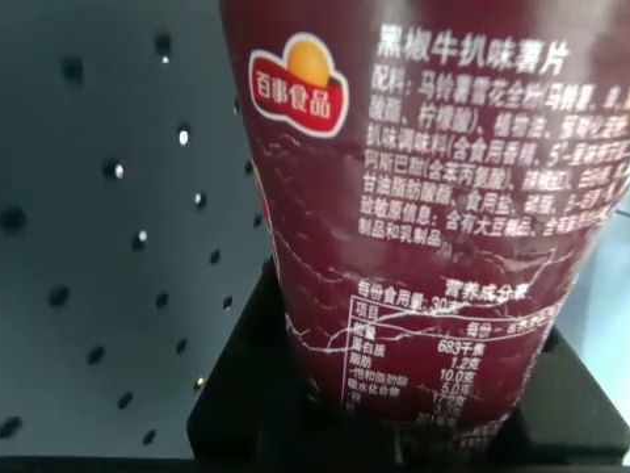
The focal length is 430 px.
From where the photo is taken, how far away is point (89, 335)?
0.128 meters

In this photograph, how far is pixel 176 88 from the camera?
5.00 inches

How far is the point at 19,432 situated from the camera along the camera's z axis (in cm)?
11.9

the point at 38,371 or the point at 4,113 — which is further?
the point at 38,371

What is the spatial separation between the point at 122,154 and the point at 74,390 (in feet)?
0.232

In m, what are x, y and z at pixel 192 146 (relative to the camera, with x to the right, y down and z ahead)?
(-0.038, -0.028, 0.139)

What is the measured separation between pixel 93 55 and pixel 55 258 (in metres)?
0.050

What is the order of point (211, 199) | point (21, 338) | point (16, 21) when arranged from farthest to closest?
point (211, 199) → point (21, 338) → point (16, 21)

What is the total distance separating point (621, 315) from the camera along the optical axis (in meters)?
0.303

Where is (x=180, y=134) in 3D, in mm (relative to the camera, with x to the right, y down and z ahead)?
(-40, -31, 134)

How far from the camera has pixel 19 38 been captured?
0.091 m

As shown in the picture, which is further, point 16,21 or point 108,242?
point 108,242

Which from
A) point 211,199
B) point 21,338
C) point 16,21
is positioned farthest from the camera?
point 211,199

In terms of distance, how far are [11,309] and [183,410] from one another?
93 millimetres

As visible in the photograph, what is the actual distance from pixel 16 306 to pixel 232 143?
0.081 metres

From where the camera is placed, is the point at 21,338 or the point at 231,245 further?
the point at 231,245

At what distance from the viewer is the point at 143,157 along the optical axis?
12.5cm

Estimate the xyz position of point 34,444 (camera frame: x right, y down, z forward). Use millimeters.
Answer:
(-78, 58, 124)

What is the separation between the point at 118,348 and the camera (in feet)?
0.458

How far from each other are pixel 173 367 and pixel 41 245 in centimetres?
7.6

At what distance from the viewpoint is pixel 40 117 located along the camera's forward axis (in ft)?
0.324

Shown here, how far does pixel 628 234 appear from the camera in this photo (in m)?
0.380
